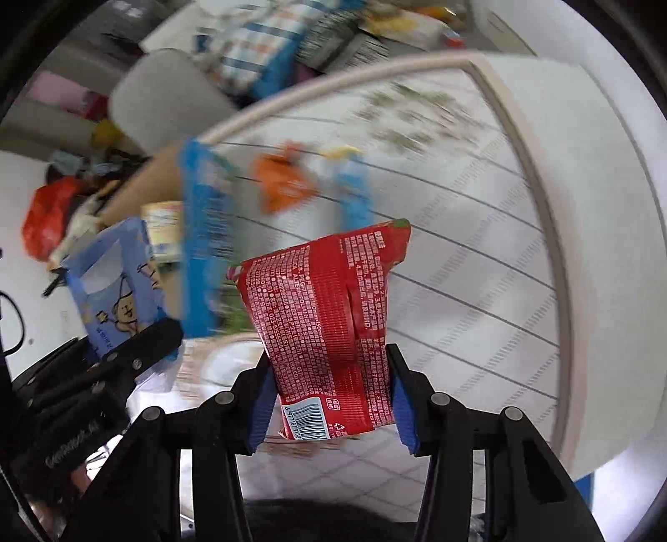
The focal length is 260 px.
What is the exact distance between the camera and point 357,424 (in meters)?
0.098

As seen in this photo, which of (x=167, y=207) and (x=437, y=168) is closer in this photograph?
(x=437, y=168)

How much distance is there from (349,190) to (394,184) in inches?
2.30

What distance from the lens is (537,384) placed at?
0.222 m

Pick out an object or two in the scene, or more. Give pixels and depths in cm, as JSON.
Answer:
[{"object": "red pack", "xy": [329, 329], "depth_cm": 9.3}, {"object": "long blue stick pack", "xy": [354, 192], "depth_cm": 30.8}, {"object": "orange pouch", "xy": [283, 183], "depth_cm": 31.7}]

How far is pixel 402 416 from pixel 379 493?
1.065ft

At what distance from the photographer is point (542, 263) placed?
230 mm

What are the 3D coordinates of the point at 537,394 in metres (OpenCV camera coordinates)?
(0.258, 0.140, 0.220)

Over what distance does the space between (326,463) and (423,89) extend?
56.2 cm

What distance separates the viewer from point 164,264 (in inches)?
16.07

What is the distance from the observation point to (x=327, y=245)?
100mm

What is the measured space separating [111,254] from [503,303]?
0.369 meters

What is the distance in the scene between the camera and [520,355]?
234mm

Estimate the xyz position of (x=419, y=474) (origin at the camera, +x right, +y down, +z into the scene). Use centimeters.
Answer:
(11.9, 25.7, 25.9)

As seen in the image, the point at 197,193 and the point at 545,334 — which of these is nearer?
the point at 545,334

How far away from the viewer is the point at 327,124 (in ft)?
1.071

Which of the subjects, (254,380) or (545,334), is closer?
(254,380)

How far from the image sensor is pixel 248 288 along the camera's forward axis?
3.87 inches
